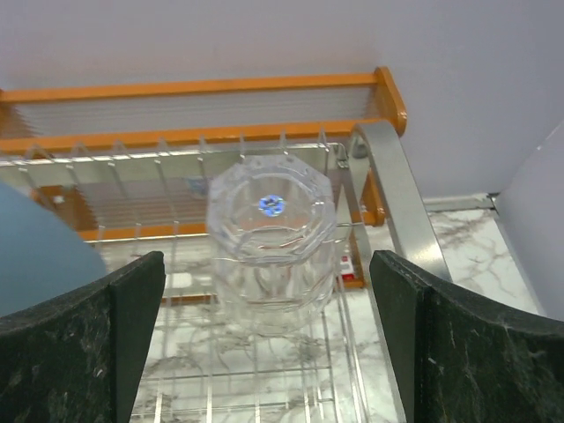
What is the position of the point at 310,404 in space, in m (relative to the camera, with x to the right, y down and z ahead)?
(0.039, 0.277, 0.498)

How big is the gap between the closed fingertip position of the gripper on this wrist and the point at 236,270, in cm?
3.6

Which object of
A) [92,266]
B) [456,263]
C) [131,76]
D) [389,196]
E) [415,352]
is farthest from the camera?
[456,263]

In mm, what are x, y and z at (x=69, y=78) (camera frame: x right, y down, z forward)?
(-264, -165, 422)

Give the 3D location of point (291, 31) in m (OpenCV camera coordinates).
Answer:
(0.009, -0.209, 0.397)

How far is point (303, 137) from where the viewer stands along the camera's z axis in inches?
15.35

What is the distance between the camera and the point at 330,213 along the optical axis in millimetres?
176

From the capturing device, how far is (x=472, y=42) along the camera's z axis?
42.6 cm

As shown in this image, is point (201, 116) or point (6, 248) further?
point (201, 116)

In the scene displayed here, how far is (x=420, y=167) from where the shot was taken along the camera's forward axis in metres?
0.629

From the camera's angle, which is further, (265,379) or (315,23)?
(265,379)

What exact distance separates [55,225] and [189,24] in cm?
28.8

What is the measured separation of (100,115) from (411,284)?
1.542 feet

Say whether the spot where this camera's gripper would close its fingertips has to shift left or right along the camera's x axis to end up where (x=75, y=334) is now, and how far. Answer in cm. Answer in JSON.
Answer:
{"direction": "left", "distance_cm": 4.4}

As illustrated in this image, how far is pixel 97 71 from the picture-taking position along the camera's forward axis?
0.418m

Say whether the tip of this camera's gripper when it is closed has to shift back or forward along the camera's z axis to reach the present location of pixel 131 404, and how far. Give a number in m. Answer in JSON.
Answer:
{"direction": "back", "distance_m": 0.037}

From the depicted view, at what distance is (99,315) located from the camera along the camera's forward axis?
0.094m

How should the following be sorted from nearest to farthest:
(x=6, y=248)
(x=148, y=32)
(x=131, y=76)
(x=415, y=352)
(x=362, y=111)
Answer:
(x=415, y=352) < (x=6, y=248) < (x=148, y=32) < (x=131, y=76) < (x=362, y=111)

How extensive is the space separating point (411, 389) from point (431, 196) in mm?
661

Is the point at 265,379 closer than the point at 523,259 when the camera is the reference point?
Yes

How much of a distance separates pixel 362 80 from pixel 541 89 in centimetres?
27.9

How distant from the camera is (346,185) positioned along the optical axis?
11.51 inches

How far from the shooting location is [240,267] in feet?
0.572

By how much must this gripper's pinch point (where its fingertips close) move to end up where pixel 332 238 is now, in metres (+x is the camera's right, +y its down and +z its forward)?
(0.032, -0.005, 0.028)

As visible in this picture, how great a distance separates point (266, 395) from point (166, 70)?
464mm

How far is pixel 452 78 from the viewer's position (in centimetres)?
47.0

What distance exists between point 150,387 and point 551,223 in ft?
2.309
